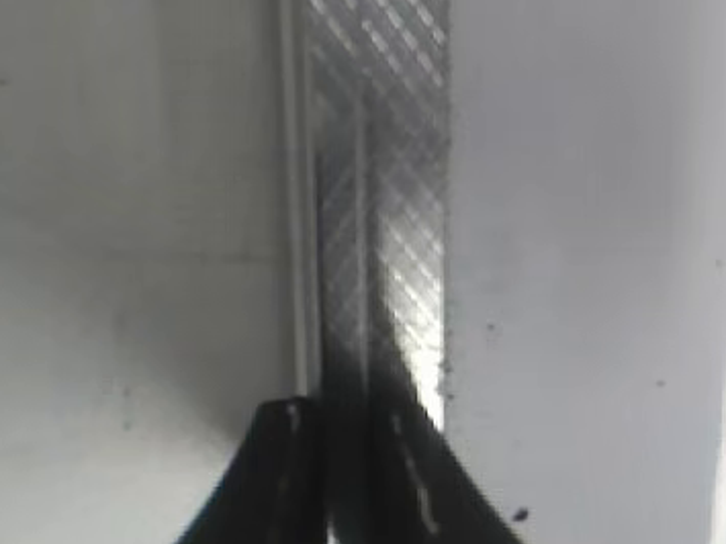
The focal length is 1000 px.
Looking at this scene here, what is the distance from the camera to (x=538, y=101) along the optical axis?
0.410ft

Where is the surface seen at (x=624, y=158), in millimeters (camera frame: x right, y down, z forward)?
(34, -15, 131)

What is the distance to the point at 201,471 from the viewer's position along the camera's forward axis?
0.434 feet

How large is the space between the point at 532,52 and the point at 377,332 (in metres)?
0.039

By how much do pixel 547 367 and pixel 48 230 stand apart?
0.068 m

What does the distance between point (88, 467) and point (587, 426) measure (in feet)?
0.223

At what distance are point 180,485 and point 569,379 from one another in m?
0.054

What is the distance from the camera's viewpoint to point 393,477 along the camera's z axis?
98 millimetres

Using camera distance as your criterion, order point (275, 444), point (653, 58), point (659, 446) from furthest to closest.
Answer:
point (659, 446) → point (653, 58) → point (275, 444)

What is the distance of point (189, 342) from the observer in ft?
0.413

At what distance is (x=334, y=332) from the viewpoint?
0.121 meters

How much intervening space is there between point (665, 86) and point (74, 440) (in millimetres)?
87

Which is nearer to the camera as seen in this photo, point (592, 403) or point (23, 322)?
point (23, 322)

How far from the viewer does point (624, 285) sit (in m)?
0.138

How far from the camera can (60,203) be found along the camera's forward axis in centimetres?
11.6

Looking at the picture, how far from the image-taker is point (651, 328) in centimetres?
14.1

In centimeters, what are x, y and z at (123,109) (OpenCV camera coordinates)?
(-2.8, -1.9, 11.4)

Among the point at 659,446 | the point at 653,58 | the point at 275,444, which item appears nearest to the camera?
the point at 275,444

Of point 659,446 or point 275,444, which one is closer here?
point 275,444

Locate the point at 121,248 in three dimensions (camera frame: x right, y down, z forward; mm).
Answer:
(-29, -3, 119)

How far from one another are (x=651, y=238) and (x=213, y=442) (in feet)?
0.209

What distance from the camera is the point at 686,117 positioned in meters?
0.131

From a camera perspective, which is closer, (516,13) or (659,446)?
(516,13)
